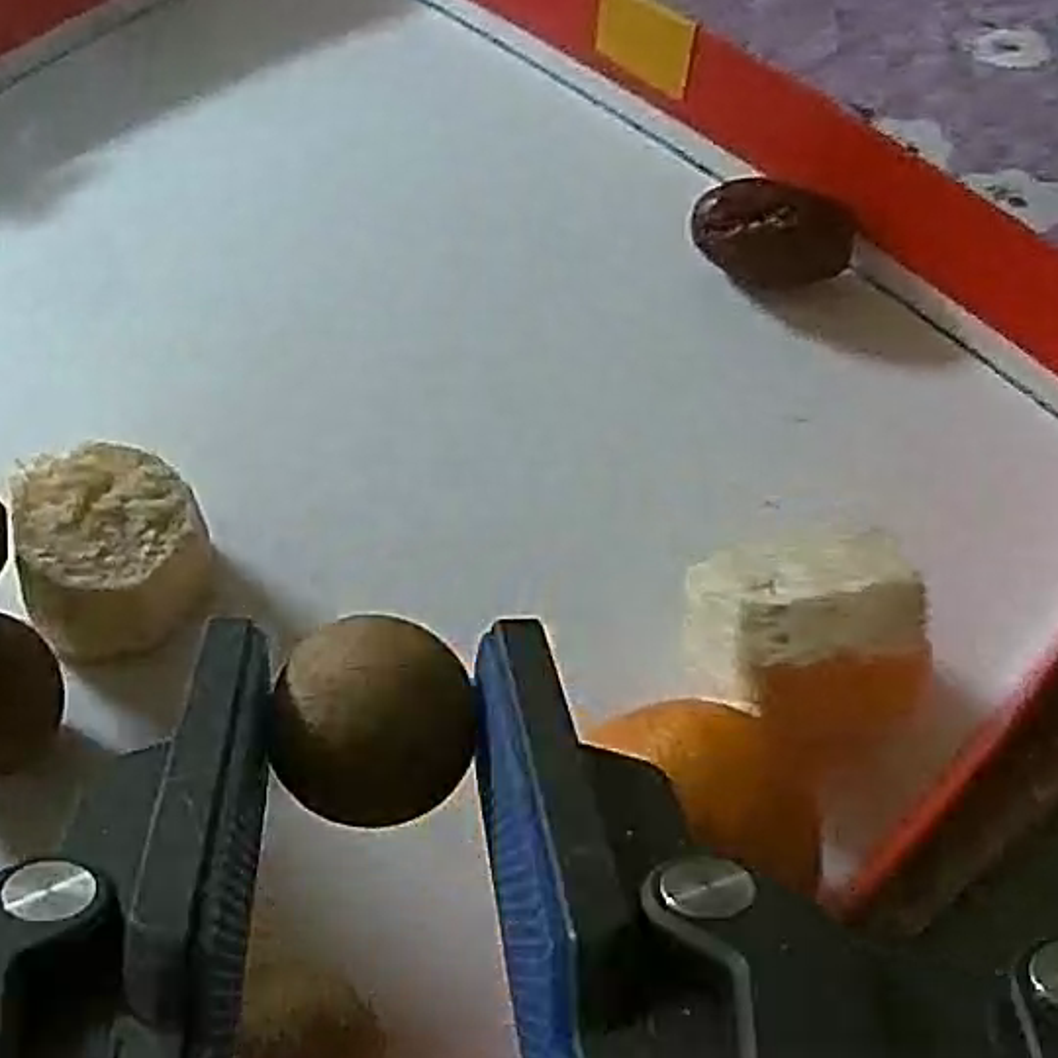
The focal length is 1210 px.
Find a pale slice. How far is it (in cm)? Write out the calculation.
Location: (114, 547)
Opposite edges: (82, 443), (142, 656)
Apparent span = √((142 - 82)² + (656 - 443)²) = 221 px
Physical span ≈ 3.2 cm
Depth = focal length · physical span / apparent span = 1210 · 3.2 / 221 = 17.5 cm
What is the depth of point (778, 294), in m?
0.204
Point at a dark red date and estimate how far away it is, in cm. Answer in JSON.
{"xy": [769, 232], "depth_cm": 20.0}
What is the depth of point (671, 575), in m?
0.170
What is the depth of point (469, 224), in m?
0.225
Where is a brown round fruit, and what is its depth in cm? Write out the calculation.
Location: (371, 720)
Opposite edges: (374, 614), (374, 829)
Apparent span = 829 - 614 = 215 px
Physical span ≈ 2.1 cm
Depth = focal length · physical span / apparent span = 1210 · 2.1 / 215 = 11.8 cm
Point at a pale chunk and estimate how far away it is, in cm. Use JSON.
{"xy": [806, 610], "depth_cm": 13.7}
